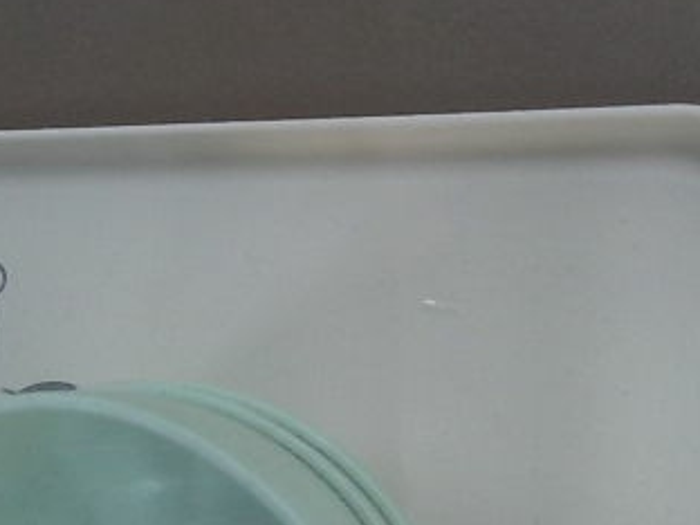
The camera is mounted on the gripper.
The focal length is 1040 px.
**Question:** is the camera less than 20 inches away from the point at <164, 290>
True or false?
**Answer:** true

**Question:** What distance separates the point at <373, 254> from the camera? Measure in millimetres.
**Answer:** The depth is 279 millimetres.

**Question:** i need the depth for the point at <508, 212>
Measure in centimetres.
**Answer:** 27.3 centimetres from the camera.

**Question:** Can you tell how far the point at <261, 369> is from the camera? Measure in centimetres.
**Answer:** Somewhere near 28.4 centimetres.

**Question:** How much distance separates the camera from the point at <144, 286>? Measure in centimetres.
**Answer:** The camera is 29.1 centimetres from the point at <144, 286>.

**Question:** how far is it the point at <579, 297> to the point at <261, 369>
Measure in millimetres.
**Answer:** Around 86 millimetres, point to point.

